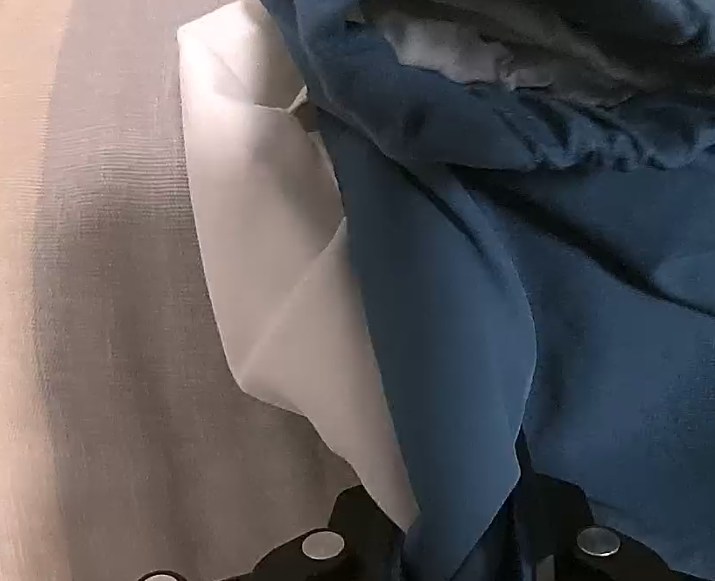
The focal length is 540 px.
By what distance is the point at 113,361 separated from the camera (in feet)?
0.408

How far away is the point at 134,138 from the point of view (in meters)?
0.130

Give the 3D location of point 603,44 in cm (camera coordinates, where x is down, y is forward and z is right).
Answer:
(-6.6, 12.0, 6.1)

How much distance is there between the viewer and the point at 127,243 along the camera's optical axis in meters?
0.127

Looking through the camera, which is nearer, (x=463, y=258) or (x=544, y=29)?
(x=463, y=258)

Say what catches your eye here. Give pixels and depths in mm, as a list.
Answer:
- white cloth (255, 234): 112 mm
- gathered elastic waistband (625, 140): 118 mm

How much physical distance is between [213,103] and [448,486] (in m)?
0.095

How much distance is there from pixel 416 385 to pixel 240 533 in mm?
72

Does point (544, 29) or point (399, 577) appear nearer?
point (399, 577)

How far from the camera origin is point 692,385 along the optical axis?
119 millimetres

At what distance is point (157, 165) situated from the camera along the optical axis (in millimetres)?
130

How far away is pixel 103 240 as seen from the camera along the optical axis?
12.5 centimetres

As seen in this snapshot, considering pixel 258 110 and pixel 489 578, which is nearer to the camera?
pixel 489 578

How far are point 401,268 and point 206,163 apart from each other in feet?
0.171

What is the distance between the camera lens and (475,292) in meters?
0.095

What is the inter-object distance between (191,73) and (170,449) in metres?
0.091

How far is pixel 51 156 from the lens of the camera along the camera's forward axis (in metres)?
0.125

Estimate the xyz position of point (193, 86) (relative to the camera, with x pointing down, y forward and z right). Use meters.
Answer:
(-0.048, 0.117, -0.040)
